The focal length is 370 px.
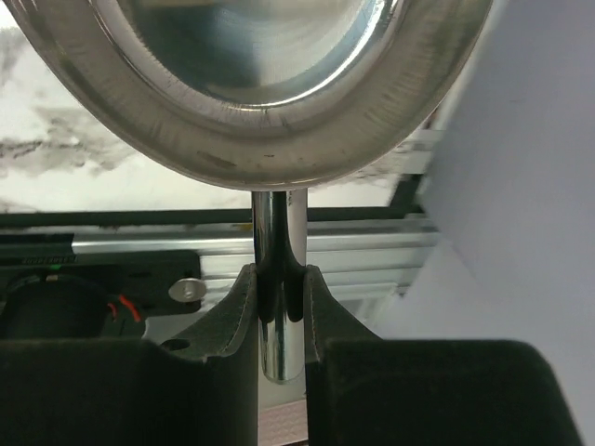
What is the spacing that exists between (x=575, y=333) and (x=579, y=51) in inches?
6.10

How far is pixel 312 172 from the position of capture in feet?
0.36

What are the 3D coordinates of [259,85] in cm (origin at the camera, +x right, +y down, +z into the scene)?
(-1.3, -4.4, 11.6)

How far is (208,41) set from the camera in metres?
0.11

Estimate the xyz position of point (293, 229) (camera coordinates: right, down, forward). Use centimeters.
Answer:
(-0.2, 0.1, 12.1)

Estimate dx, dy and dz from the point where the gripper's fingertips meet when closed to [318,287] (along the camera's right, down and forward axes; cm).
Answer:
(1.2, 0.0, -3.3)

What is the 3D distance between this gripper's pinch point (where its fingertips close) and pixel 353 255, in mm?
186

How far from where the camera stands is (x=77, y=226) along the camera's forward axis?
0.24m

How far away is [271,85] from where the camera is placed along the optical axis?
0.383 ft

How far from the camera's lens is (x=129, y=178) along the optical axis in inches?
8.88

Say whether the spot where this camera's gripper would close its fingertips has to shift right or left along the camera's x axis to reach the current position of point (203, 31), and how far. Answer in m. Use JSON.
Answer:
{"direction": "left", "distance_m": 0.023}

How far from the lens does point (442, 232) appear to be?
1.020 feet

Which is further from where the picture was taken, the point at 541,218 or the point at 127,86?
the point at 541,218

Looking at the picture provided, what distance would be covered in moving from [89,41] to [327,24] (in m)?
0.07

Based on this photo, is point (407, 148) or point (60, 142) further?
point (407, 148)

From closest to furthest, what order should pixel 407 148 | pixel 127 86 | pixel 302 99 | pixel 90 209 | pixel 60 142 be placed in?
pixel 127 86, pixel 302 99, pixel 60 142, pixel 90 209, pixel 407 148

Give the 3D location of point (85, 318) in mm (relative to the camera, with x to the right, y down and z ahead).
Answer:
(-146, 64, 247)

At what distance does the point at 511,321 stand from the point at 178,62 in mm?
253

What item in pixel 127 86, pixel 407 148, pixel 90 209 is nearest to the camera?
pixel 127 86

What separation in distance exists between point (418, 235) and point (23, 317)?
0.30 meters

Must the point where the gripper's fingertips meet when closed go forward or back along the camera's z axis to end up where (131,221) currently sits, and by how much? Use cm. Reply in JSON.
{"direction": "forward", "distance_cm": 10.3}

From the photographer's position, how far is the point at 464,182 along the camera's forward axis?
282 mm

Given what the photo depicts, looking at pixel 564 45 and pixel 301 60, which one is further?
pixel 564 45

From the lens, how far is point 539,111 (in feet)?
0.72

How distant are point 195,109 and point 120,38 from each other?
0.03 meters

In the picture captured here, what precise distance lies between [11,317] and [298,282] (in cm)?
21.0

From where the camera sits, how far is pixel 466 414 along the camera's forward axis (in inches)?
1.21
